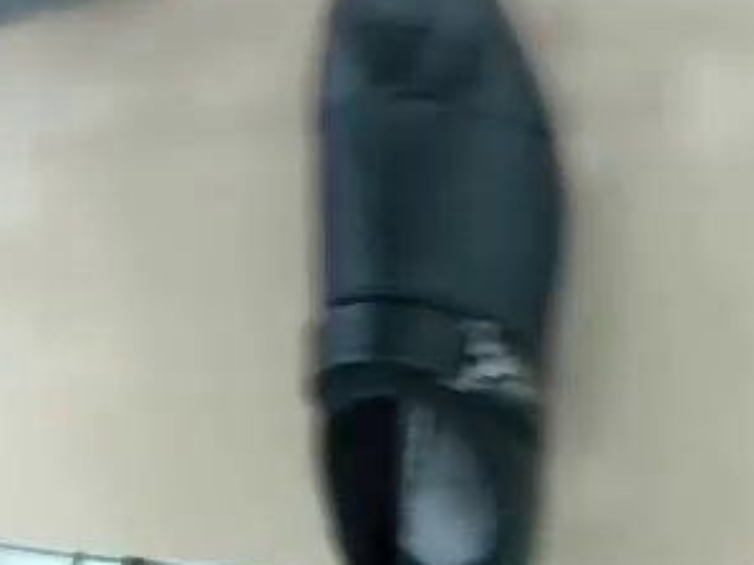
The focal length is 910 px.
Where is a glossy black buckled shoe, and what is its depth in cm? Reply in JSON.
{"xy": [440, 170], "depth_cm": 30.3}
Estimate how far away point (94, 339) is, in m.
0.412
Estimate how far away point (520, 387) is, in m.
0.305
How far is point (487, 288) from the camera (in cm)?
30.6
